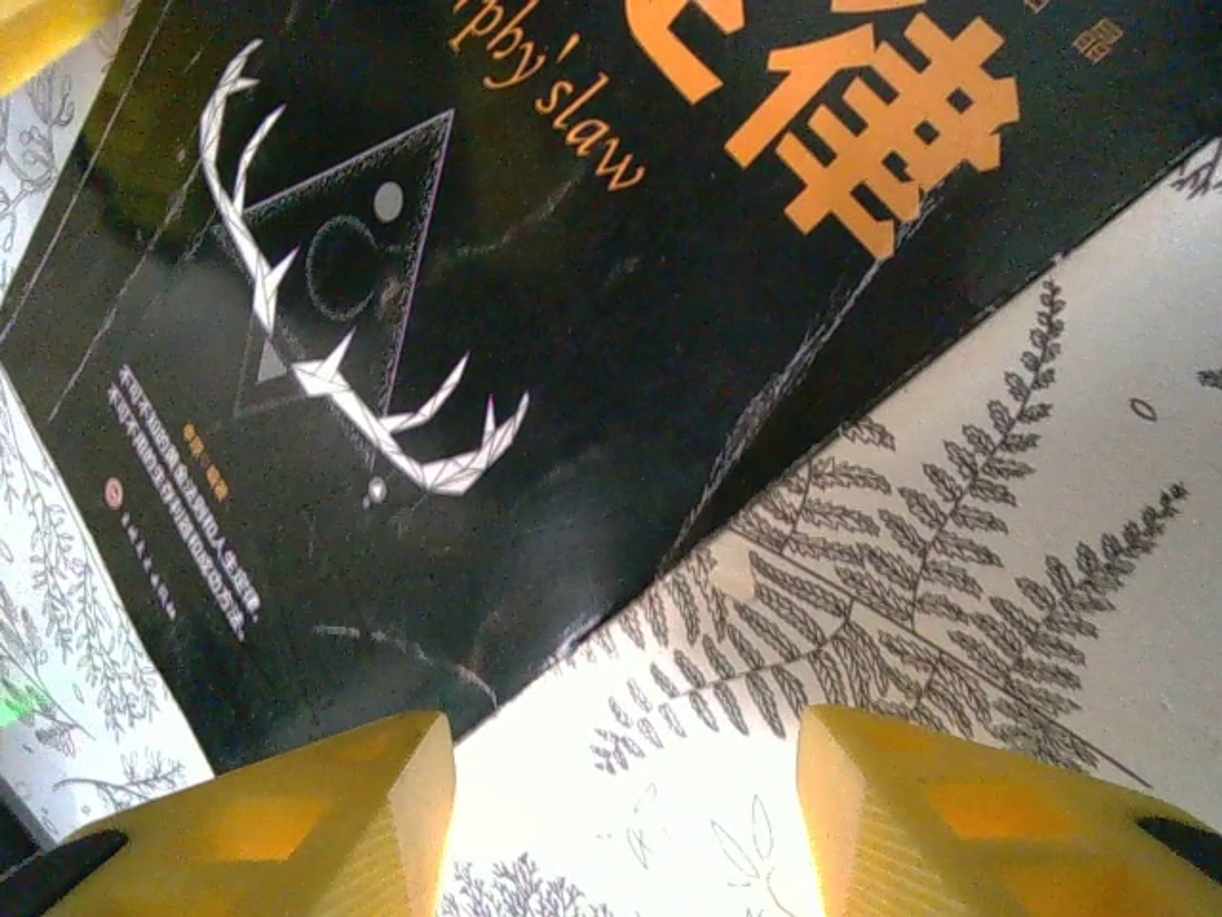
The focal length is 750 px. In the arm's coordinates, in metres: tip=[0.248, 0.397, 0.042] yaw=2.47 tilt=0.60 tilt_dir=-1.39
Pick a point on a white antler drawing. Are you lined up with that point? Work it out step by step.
White antler drawing: pixel (361, 411)
Where the gripper would land, going straight down: (701, 675)
Gap right in the image ≈ -0.052 m
Gap up in the image ≈ 0.043 m
Image right, in the arm's axes = (cos(yaw), sin(yaw)) = (cos(2.47), sin(2.47)) = (-0.783, 0.622)
Image up, in the arm's axes = (-sin(yaw), cos(yaw)) = (-0.622, -0.783)
Move = gap right × image right + gap up × image up = -0.052 × (-0.783, 0.622) + 0.043 × (-0.622, -0.783) = (0.014, -0.066) m
Target = tip + move = (0.248, 0.397) + (0.014, -0.066) = (0.262, 0.331) m
Length of the move = √(0.014² + (-0.066)²) = 0.067 m
Lined up (within 0.02 m)? 0.067 ≥ 0.02, so no
